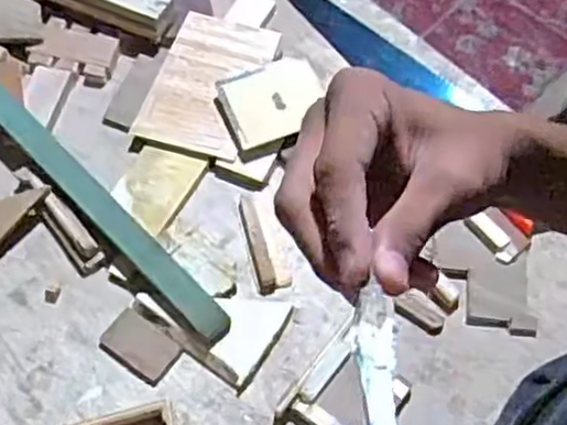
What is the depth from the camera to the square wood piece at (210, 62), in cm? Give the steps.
Opposite edges: (230, 22), (180, 151)
Actual size across the line of sight: about 17.7 cm
Size in pixels = sqrt((230 - 180)^2 + (151 - 22)^2) = 138 px
Focal length: about 750 px
Distance from the camera = focal length * actual size / size in pixels = 750 * 17.7 / 138 = 96.2 cm
